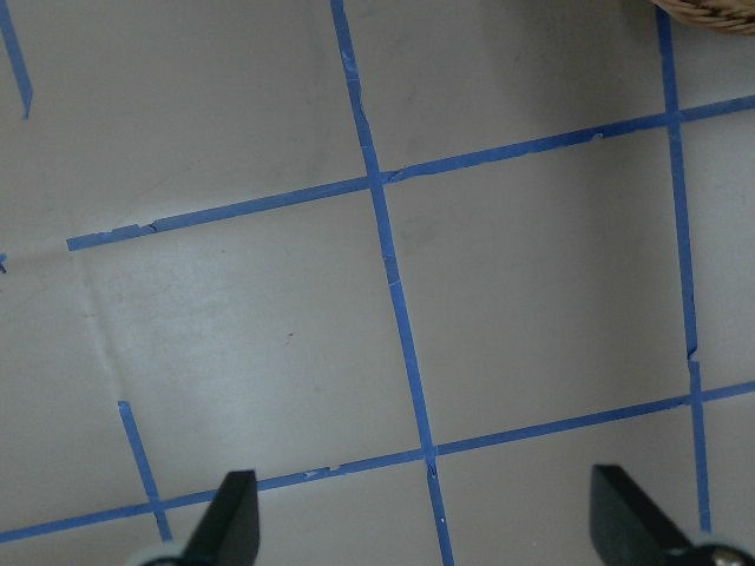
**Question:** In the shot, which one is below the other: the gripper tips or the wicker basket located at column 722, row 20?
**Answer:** the gripper tips

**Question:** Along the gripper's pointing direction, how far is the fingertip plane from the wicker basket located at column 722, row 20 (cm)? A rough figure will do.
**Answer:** 20 cm

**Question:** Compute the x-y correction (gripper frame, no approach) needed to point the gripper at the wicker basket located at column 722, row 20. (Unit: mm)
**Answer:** right by 200 mm, then up by 200 mm

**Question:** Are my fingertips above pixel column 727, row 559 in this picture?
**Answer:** yes

